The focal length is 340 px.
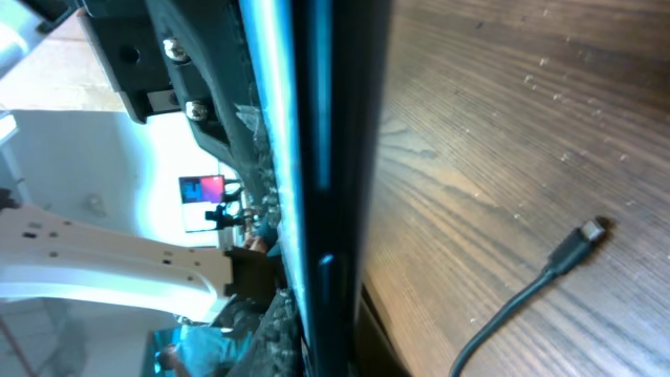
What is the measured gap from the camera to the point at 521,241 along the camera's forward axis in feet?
0.594

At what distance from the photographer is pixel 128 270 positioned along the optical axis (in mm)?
302

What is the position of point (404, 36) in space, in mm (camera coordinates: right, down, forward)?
(58, -126, 281)

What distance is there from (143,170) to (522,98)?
3255mm

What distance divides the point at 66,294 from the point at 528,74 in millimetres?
381

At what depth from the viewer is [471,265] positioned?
0.219 metres

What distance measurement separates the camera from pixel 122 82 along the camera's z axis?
12.3 centimetres

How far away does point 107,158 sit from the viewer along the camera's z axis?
2.860m

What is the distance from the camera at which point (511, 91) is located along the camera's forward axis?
183 millimetres

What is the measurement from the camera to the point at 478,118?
8.13 inches

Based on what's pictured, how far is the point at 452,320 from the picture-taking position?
0.241 m

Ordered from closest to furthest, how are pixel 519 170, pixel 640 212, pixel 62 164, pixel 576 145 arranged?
pixel 640 212
pixel 576 145
pixel 519 170
pixel 62 164

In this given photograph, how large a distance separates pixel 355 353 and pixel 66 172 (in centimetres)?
363.1

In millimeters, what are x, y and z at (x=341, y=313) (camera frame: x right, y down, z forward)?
(1, 22, 59)

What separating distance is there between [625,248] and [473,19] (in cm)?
14.9

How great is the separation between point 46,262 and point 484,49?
0.356 metres

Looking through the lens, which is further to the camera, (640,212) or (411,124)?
(411,124)

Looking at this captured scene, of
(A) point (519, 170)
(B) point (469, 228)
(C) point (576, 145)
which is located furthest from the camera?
(B) point (469, 228)

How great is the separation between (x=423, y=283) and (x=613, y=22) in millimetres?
203

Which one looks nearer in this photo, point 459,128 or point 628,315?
point 628,315

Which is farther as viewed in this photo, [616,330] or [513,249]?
[513,249]

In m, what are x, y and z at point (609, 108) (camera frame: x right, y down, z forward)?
(0.111, -0.032, 0.137)

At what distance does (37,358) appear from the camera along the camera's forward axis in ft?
9.742
